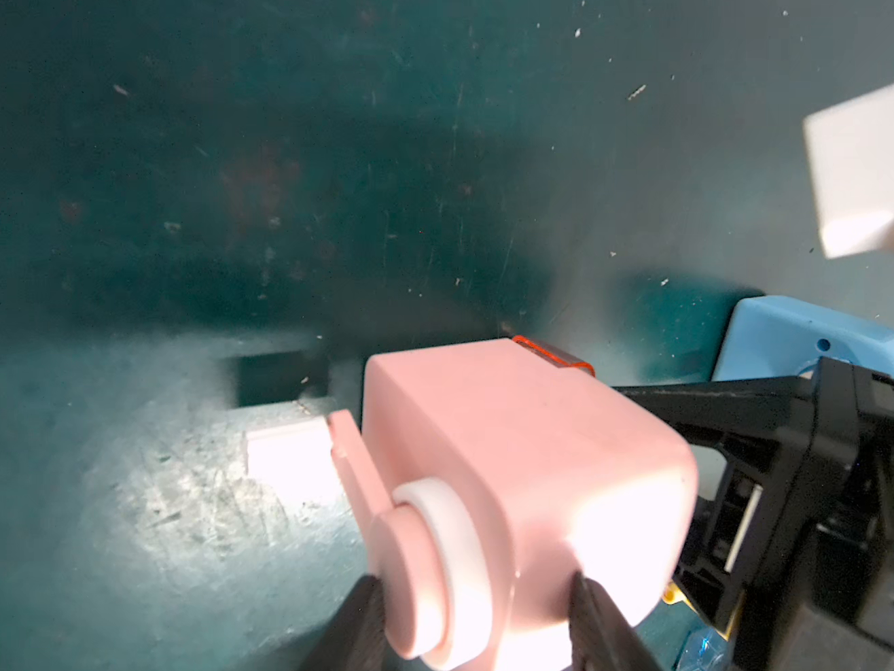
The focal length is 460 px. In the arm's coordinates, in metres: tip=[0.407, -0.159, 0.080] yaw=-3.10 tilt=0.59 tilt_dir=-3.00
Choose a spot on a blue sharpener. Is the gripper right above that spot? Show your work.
Blue sharpener: at (771, 337)
Where the gripper would land: (480, 609)
Error right in the picture ≈ 0.197 m
Error up in the picture ≈ -0.001 m
Picture right, in the arm's axes = (cos(yaw), sin(yaw)) = (cos(-3.10), sin(-3.10)) = (-0.999, -0.042)
Picture up, in the arm's axes = (-sin(yaw), cos(yaw)) = (0.042, -0.999)
Move = error right × picture right + error up × picture up = 0.197 × (-0.999, -0.042) + (-0.001) × (0.042, -0.999) = (-0.197, -0.007) m
Target = tip + move = (0.407, -0.159) + (-0.197, -0.007) = (0.210, -0.166) m
Distance to move = √((-0.197)² + (-0.007)²) = 0.197 m
Lined up (within 0.02 m)? 0.197 ≥ 0.02, so no
